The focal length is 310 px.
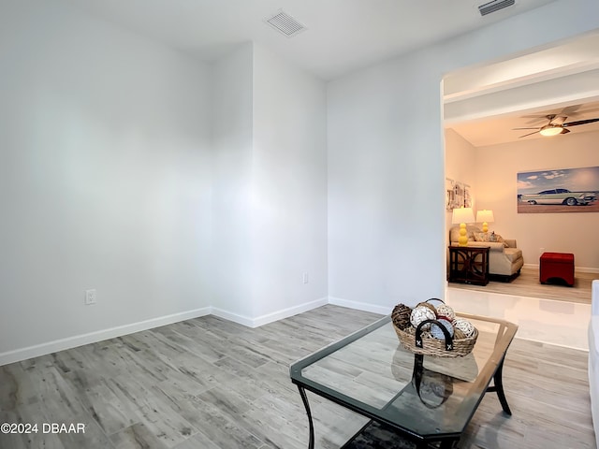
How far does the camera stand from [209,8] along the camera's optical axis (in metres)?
2.56

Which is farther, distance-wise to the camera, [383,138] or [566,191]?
[566,191]

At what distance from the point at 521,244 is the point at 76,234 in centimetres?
818

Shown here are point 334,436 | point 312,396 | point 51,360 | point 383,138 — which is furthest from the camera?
point 383,138

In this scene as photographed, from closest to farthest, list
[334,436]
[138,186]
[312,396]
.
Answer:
[334,436], [312,396], [138,186]

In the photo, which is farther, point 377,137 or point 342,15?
point 377,137

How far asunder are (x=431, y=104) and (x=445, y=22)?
69 centimetres

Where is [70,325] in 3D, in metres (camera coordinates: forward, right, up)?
(2.56, -1.89, -0.84)

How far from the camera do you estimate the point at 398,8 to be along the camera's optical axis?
2.57 metres

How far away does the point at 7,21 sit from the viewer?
2270 mm

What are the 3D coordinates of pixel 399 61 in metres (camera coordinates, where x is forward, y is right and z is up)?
(3.36, 1.08, 1.77)

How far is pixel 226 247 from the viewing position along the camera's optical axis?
339cm

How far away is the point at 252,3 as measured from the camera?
2.50 meters

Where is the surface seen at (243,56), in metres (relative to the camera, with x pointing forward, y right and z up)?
(3.17, -0.57, 1.71)

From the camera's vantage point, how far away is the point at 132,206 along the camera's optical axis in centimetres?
293

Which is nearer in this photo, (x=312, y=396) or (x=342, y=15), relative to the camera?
(x=312, y=396)

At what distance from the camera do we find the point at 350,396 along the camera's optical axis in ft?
3.77

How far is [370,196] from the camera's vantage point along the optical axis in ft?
11.9

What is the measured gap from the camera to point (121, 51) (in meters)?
2.86

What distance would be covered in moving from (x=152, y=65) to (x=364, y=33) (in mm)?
2092

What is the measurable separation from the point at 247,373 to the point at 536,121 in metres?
6.35

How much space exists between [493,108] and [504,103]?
141 mm

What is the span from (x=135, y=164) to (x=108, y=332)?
155 cm
